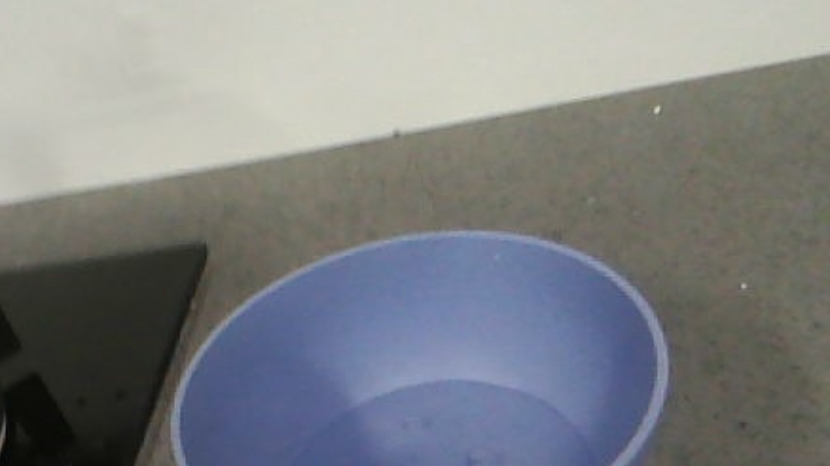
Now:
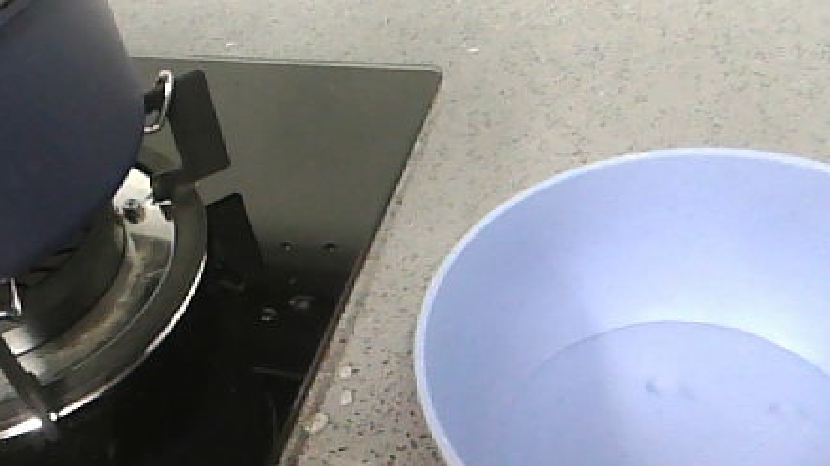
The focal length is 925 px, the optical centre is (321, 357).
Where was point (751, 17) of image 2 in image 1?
[448, 163]
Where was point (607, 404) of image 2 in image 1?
[370, 463]
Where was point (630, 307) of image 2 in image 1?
[372, 379]
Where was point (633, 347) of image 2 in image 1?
[383, 412]
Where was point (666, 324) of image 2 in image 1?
[404, 387]
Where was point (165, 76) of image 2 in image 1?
out of view
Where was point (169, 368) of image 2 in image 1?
out of view
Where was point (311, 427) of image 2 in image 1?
out of view
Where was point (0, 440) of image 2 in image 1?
out of view
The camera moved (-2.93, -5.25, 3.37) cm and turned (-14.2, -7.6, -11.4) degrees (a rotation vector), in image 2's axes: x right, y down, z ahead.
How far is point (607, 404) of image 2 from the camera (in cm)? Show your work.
Same point in image 1: (370, 463)
Lens distortion: small
With the camera's turn undone = (370, 463) rotated by (14.2, 7.6, 11.4) degrees = (495, 254)
Disparity in y = 254 - 404 = -150 px
Pixels from centre = 254 - 357 = -103 px
Depth = (focal length * move down - pixels from centre * move ahead) / disparity = (925 * (-5.25) - (-103) * 3.37) / (-150) = (-4856.25 - (-347.11)) / (-150) = -4509.14 / (-150) = 30.1 cm
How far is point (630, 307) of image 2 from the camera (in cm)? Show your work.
Same point in image 1: (372, 379)
Lens distortion: small
With the camera's turn undone = (372, 379) rotated by (14.2, 7.6, 11.4) degrees = (517, 169)
Disparity in y = 169 - 307 = -138 px
Pixels from centre = 169 - 357 = -188 px
Depth = (focal length * move down - pixels from centre * move ahead) / disparity = (925 * (-5.25) - (-188) * 3.37) / (-138) = (-4856.25 - (-633.56)) / (-138) = -4222.69 / (-138) = 30.6 cm
